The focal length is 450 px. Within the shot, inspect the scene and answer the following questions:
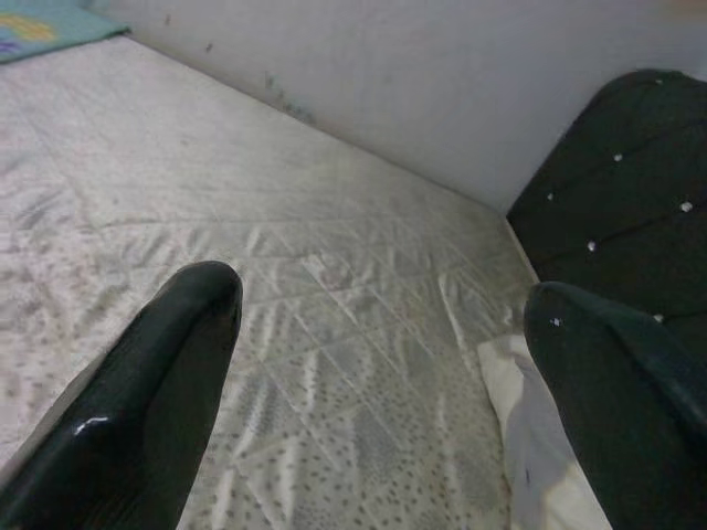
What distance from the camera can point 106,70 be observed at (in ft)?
3.292

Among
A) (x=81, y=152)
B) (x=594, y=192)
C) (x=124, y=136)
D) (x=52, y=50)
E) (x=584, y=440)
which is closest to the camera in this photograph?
(x=584, y=440)

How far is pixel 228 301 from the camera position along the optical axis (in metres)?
0.090

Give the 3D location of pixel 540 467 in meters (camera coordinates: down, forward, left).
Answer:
(0.245, 0.538, -0.220)

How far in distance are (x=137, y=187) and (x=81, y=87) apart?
1.127ft

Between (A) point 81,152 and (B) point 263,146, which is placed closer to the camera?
(A) point 81,152

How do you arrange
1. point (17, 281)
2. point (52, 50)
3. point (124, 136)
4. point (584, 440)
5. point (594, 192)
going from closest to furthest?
point (584, 440)
point (17, 281)
point (124, 136)
point (52, 50)
point (594, 192)

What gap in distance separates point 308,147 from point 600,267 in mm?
771

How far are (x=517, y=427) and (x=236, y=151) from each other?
30.59 inches

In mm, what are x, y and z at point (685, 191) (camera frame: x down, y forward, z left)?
(-145, 879, -646)

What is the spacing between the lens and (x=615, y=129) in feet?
3.679

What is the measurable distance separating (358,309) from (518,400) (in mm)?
282

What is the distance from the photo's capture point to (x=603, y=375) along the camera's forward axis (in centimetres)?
7.5

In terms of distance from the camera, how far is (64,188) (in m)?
0.659

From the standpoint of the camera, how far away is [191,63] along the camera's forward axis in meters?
1.266

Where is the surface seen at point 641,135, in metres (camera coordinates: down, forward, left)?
(-0.303, 1.037, -0.659)

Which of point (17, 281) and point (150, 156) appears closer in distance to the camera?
point (17, 281)

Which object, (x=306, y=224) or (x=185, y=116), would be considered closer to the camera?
(x=306, y=224)

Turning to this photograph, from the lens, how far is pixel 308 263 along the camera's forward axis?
2.589 ft

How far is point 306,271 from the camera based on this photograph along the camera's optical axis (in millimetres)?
771

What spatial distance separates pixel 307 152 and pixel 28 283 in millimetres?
756

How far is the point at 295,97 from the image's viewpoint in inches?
51.57

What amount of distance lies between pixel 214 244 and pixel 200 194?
0.139 metres
